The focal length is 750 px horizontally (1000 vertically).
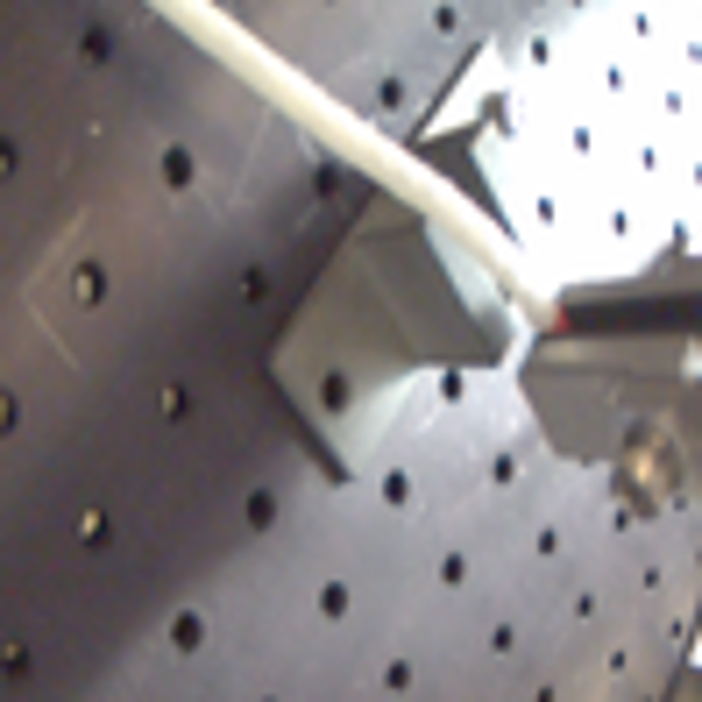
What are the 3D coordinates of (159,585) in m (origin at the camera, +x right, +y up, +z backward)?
(-0.038, -0.034, -0.141)

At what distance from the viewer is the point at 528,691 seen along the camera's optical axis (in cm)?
19.7

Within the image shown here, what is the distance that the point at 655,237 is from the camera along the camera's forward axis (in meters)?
0.23

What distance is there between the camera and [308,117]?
0.440 feet

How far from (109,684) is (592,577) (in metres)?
0.14

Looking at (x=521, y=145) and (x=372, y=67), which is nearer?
(x=372, y=67)

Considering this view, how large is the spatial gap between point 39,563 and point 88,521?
1.2 centimetres

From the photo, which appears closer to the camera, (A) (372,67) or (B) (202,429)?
(B) (202,429)

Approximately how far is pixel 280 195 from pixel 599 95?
10.9cm

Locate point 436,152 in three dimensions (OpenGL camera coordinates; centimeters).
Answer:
(1.8, 3.2, -15.7)

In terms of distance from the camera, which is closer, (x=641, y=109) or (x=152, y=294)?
(x=152, y=294)

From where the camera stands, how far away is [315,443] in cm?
16.0

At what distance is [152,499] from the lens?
0.461 feet

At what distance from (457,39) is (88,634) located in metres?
0.13

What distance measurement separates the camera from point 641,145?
222 mm

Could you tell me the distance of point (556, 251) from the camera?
0.657 feet

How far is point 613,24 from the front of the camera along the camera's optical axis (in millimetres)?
214

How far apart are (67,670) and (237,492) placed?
0.04 meters

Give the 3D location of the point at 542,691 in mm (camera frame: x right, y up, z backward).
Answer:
(56, -76, -207)

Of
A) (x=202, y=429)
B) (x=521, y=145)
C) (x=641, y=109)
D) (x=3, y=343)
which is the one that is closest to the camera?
(x=3, y=343)

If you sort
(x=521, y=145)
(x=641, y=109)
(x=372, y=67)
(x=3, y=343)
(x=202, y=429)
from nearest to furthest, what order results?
(x=3, y=343) → (x=202, y=429) → (x=372, y=67) → (x=521, y=145) → (x=641, y=109)

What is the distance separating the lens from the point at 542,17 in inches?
7.74

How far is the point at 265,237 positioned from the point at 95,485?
51mm
